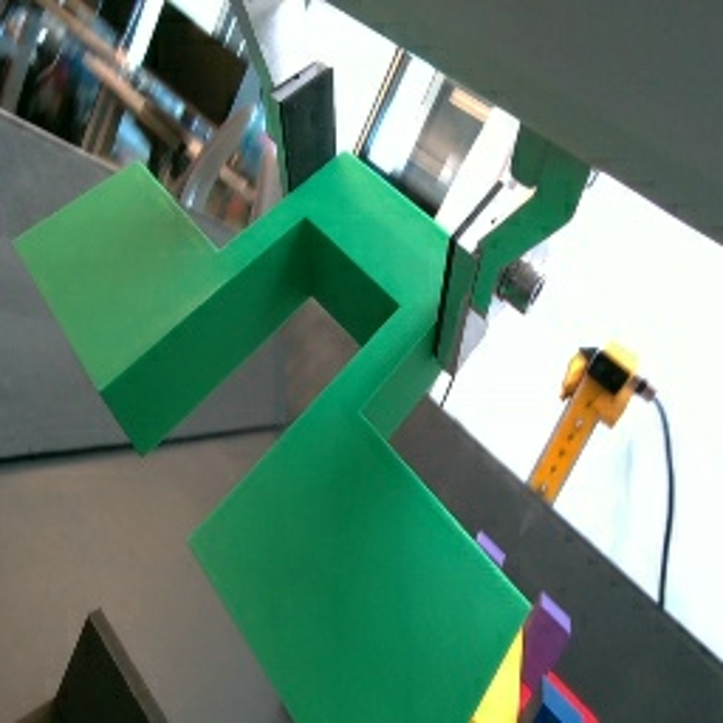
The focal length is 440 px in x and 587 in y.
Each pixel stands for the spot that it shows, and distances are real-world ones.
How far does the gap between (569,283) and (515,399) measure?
0.516 feet

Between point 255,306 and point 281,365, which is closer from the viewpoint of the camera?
point 255,306

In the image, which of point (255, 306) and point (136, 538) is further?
point (136, 538)

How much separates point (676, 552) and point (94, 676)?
2.100 ft

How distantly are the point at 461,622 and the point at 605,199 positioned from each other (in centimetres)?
72.4

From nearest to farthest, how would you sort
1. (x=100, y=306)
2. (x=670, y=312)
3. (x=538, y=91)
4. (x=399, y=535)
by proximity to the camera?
(x=538, y=91) → (x=399, y=535) → (x=100, y=306) → (x=670, y=312)

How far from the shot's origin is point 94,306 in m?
0.135

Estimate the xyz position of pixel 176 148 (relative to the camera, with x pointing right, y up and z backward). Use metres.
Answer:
(-1.247, 1.125, -3.085)

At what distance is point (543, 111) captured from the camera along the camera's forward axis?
7.2 cm

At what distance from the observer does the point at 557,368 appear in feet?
2.180

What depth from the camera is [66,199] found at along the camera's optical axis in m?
0.389

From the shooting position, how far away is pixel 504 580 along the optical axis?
96mm

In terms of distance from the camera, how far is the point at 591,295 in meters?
0.661

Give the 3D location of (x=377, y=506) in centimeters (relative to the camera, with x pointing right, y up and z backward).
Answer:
(0.6, -2.6, -10.4)

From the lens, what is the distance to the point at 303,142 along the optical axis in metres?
0.150

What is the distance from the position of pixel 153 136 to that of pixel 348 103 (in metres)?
1.405

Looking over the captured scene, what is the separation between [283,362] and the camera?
2.216ft

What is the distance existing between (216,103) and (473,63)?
3233 millimetres

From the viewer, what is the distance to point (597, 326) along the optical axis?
65.1 centimetres

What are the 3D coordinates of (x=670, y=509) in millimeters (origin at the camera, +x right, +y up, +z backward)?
(411, -145, -565)

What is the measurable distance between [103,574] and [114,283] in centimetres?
22.7

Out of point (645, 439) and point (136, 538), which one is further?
point (645, 439)

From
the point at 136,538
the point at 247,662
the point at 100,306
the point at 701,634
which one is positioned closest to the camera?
the point at 100,306
